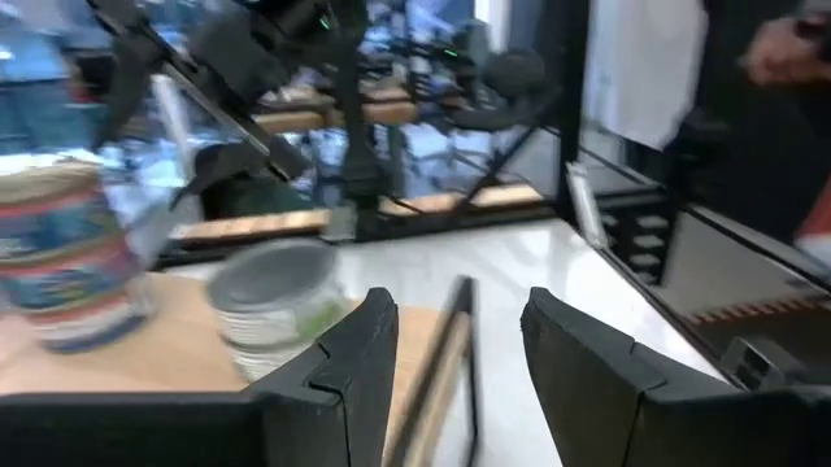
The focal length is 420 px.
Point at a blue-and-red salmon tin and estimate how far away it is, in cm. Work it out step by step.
Location: (65, 280)
Edge pixels: (66, 256), (78, 303)
Size in pixels = √((78 − 66)² + (303 − 256)²) = 49 px
Actual size ≈ 3.5 cm
Depth = focal length × actual size / size in pixels = 420 × 3.5 / 49 = 30.0 cm
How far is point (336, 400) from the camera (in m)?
0.056
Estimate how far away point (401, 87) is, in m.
2.172
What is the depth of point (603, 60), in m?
3.036
